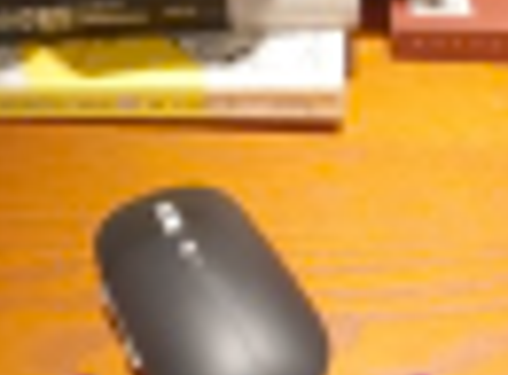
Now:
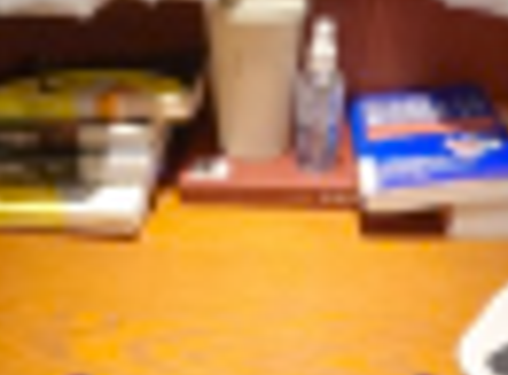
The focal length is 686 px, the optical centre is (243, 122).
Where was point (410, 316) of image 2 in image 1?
out of view
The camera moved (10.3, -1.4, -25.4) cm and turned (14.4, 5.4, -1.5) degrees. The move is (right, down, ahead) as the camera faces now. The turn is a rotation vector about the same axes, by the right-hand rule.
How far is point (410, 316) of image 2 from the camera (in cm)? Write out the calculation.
Match in image 1: out of view, so can't triangulate
Depth by eye ~ 46.1 cm
